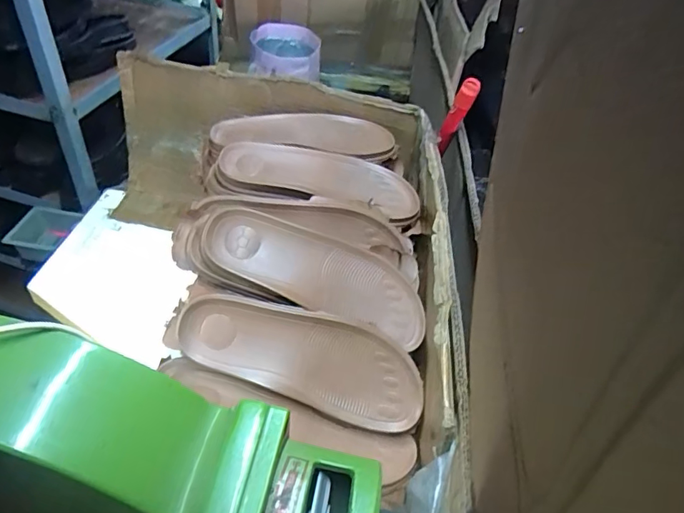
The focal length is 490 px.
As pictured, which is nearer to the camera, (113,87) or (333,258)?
(333,258)

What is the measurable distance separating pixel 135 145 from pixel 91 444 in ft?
2.644

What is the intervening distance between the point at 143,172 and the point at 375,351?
649 mm

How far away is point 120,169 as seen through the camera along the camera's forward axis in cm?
124.8

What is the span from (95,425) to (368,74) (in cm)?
138.9

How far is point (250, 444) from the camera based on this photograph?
0.244 meters

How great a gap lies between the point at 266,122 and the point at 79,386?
563 mm

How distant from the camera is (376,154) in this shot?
2.308ft

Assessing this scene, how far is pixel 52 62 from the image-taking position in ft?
2.962

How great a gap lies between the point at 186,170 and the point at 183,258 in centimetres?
42.1

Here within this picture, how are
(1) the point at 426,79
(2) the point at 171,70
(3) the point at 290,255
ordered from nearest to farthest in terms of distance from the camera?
1. (3) the point at 290,255
2. (2) the point at 171,70
3. (1) the point at 426,79

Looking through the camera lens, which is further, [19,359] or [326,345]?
[326,345]

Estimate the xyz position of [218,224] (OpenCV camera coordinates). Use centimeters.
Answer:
(-13.2, -3.5, 52.4)

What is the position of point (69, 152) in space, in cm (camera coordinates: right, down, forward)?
(-56.4, -21.4, 100.5)

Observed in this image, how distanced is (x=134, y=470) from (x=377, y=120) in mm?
642

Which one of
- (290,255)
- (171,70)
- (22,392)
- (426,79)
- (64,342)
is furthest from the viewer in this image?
(426,79)

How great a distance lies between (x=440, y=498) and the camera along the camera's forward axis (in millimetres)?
339

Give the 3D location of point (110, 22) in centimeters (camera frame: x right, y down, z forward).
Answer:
(-53.2, -53.8, 113.5)

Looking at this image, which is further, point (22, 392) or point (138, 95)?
point (138, 95)

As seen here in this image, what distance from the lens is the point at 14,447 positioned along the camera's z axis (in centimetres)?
20.1

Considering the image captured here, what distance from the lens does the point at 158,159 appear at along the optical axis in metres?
0.920

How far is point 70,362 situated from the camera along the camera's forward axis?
233mm

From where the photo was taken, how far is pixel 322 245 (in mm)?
549
